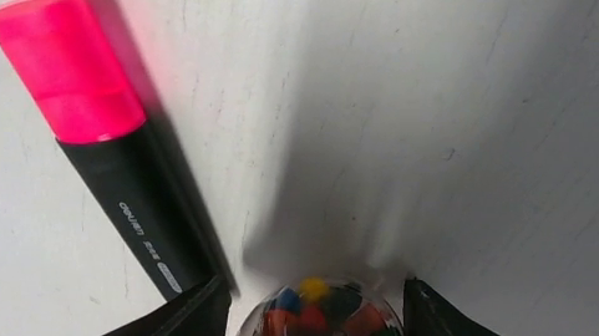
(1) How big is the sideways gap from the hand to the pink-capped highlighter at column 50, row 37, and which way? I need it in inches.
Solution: Left by 2.3 inches.
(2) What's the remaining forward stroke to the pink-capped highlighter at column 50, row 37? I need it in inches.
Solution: Approx. 0.8 inches.
